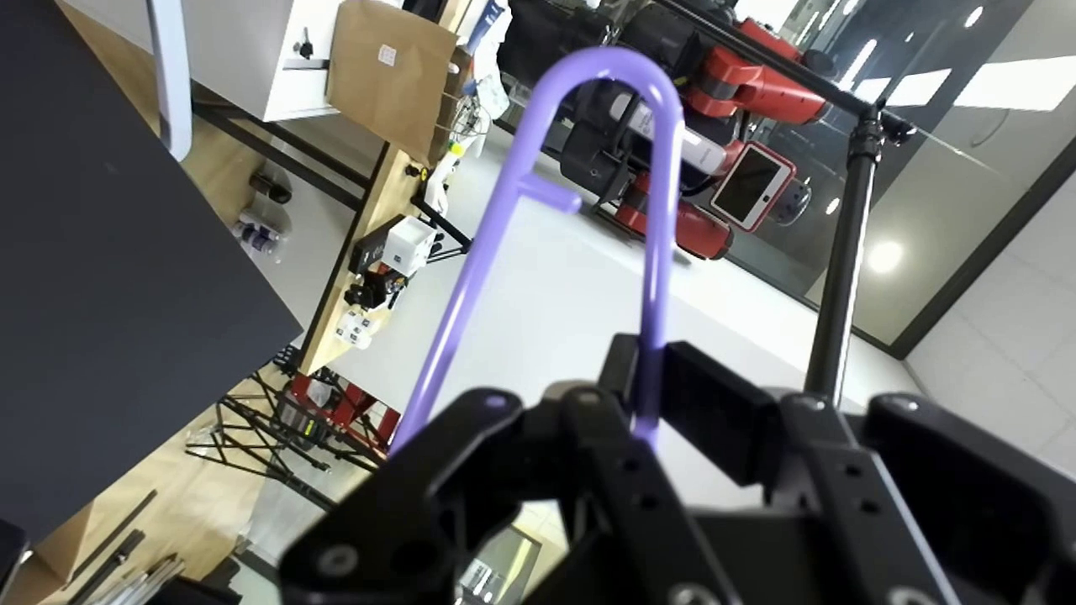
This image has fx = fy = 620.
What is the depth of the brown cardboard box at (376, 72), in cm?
135.7
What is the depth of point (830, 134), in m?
3.968
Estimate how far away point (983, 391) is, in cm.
219.3
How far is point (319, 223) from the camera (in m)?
2.346
